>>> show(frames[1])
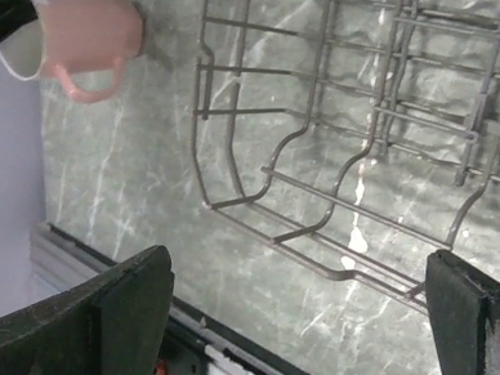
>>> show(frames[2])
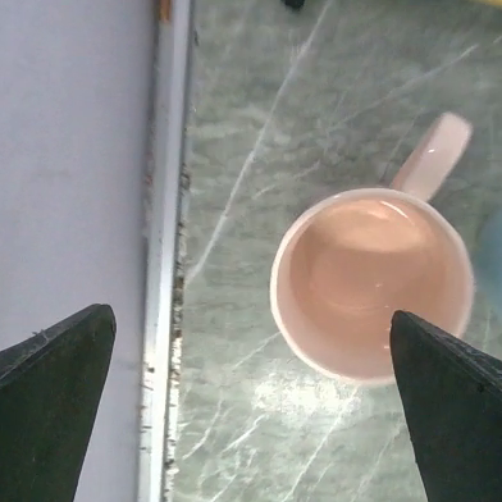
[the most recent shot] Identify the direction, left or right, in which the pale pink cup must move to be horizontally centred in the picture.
left
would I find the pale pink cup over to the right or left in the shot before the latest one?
left
